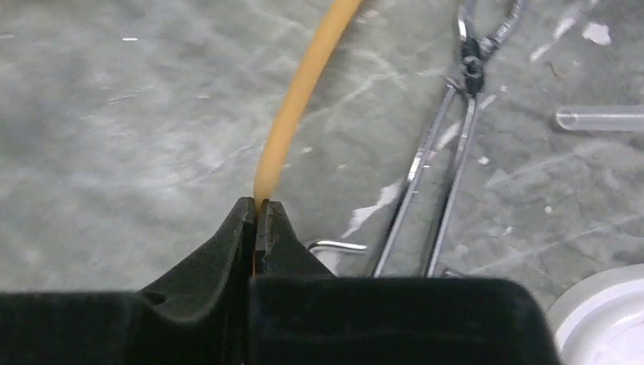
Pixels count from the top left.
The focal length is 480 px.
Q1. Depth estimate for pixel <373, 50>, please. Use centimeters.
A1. 16.1 centimeters.

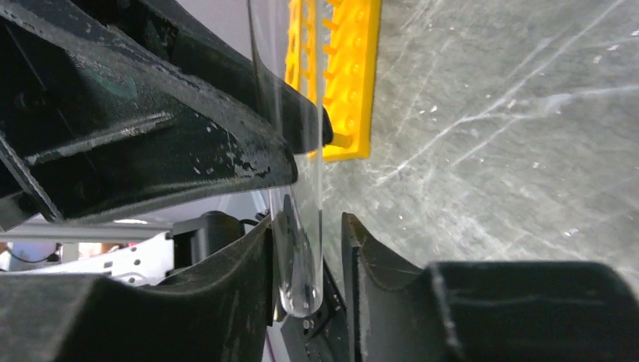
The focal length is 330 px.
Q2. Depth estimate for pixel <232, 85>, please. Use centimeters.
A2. 9.9 centimeters.

